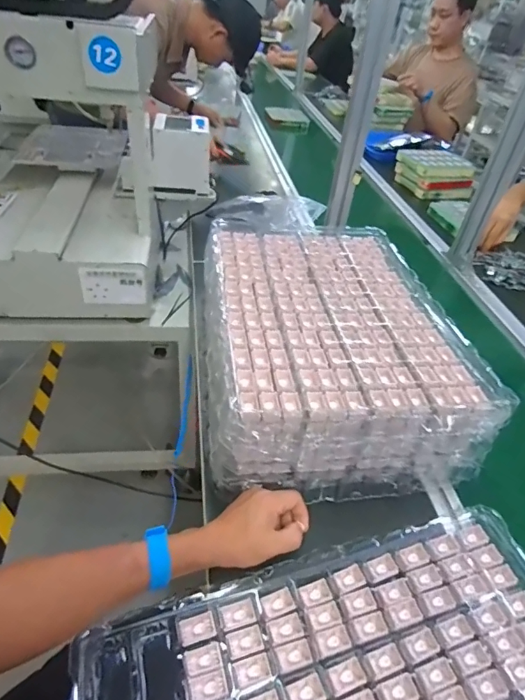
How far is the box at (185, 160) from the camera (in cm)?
104.8
